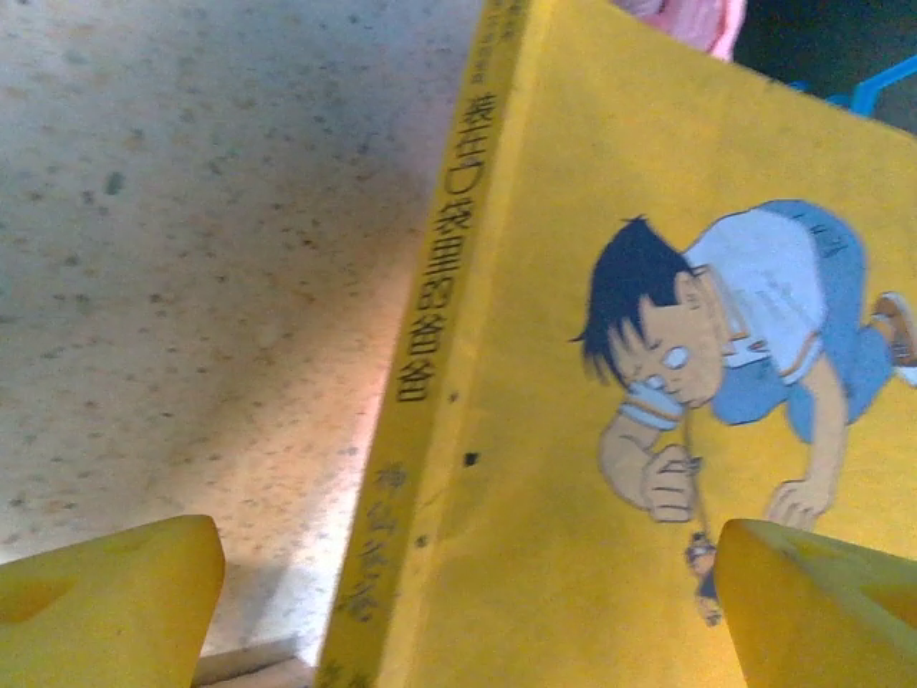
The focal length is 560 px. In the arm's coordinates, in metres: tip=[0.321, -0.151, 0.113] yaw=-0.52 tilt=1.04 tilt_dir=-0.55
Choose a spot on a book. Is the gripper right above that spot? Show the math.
Book: pixel (654, 350)
Going straight down, the gripper lands at: (466, 548)
Gap right in the picture ≈ 0.046 m
Gap up in the picture ≈ 0.021 m
Picture right, in the arm's axes = (cos(yaw), sin(yaw)) = (cos(-0.52), sin(-0.52)) = (0.868, -0.497)
Picture up, in the arm's axes = (-sin(yaw), cos(yaw)) = (0.497, 0.868)
Move = gap right · picture right + gap up · picture up = 0.046 · (0.868, -0.497) + 0.021 · (0.497, 0.868) = (0.050, -0.005) m
New position = tip + move = (0.321, -0.151) + (0.050, -0.005) = (0.371, -0.156) m
Distance to move = √(0.050² + (-0.005)²) = 0.050 m
Lined up (within 0.02 m)? 0.050 ≥ 0.02, so no
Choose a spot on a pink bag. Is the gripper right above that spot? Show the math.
Pink bag: pixel (705, 25)
Going straight down, the gripper lands at: (466, 548)
Gap right in the picture ≈ 0.375 m
Gap up in the picture ≈ 0.083 m
Picture right, in the arm's axes = (cos(yaw), sin(yaw)) = (cos(-0.52), sin(-0.52)) = (0.868, -0.497)
Picture up, in the arm's axes = (-sin(yaw), cos(yaw)) = (0.497, 0.868)
Move = gap right · picture right + gap up · picture up = 0.375 · (0.868, -0.497) + 0.083 · (0.497, 0.868) = (0.367, -0.114) m
New position = tip + move = (0.321, -0.151) + (0.367, -0.114) = (0.688, -0.265) m
Distance to move = √(0.367² + (-0.114)²) = 0.384 m
Lined up (within 0.02 m)? 0.384 ≥ 0.02, so no
